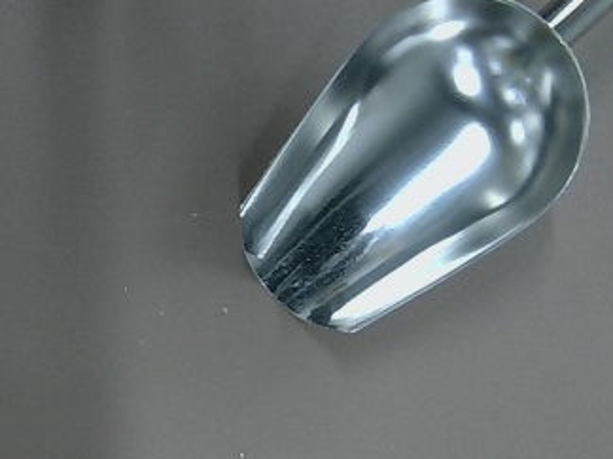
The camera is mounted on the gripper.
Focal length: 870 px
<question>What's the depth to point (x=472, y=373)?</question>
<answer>0.380 m</answer>
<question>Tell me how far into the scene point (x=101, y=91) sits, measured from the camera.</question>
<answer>0.378 m</answer>
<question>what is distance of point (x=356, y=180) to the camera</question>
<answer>0.361 m</answer>
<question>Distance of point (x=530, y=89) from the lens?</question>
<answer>0.360 m</answer>
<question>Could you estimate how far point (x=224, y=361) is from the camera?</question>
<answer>0.372 m</answer>
